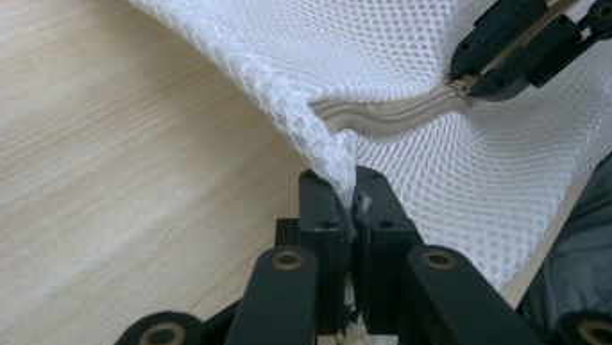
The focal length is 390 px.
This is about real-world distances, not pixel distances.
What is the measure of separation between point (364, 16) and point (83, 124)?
0.431 feet

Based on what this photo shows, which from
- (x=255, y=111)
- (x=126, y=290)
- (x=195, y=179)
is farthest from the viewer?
(x=255, y=111)

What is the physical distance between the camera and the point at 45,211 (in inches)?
4.62

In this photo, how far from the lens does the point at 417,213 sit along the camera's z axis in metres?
0.129

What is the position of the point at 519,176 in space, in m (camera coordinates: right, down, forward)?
(0.086, 0.001, 0.156)

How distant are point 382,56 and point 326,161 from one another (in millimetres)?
102

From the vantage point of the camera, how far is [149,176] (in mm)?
132

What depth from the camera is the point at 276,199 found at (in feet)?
0.469

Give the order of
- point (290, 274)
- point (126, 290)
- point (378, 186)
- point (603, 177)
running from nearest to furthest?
point (290, 274), point (378, 186), point (126, 290), point (603, 177)

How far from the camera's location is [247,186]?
5.58 inches

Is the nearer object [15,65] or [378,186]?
[378,186]

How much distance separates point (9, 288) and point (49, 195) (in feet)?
0.093

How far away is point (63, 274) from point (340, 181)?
0.085 metres

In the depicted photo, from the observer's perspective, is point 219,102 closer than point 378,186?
No

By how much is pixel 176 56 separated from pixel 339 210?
10.6cm

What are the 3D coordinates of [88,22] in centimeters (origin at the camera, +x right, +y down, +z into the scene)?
(-8.5, -5.9, 15.1)

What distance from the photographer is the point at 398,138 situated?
15.4cm

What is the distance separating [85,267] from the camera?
0.114 m

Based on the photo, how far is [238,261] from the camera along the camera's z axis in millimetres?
129

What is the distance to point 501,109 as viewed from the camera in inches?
6.95

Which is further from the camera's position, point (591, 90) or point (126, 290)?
point (591, 90)

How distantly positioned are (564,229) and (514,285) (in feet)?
0.454

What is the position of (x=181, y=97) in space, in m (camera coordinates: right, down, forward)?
(-0.048, -0.029, 0.149)
